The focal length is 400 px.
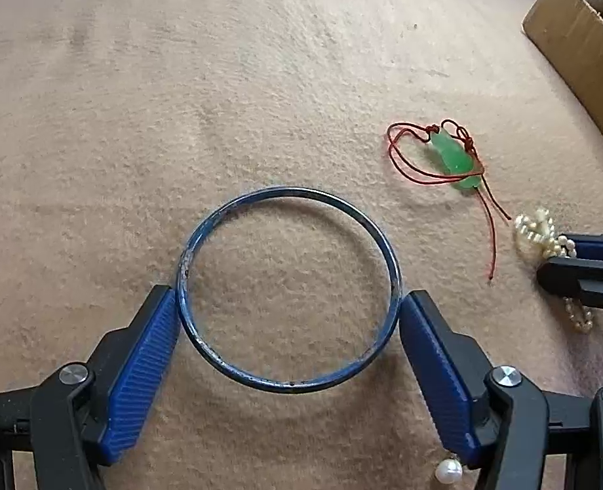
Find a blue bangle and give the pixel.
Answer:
[288, 289]

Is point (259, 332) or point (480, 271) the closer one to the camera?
point (259, 332)

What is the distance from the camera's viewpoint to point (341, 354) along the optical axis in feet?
0.410

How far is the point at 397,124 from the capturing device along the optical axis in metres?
0.172

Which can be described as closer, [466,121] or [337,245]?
[337,245]

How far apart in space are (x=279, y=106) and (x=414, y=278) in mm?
89

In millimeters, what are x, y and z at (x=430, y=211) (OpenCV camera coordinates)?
(52, -13, 156)

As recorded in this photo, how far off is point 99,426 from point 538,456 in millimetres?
82

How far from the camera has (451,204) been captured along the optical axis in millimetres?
160

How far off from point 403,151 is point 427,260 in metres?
0.050

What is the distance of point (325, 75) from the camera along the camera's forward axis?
17.8 centimetres

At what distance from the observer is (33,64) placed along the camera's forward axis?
0.144 metres

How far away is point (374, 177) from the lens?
15.7cm

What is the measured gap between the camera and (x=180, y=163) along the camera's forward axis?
5.54 inches

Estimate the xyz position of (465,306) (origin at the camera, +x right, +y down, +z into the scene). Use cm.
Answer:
(6.1, 2.4, 14.1)

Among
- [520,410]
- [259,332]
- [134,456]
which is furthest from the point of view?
[259,332]

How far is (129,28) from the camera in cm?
16.6

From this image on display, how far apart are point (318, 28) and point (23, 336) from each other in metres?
0.198
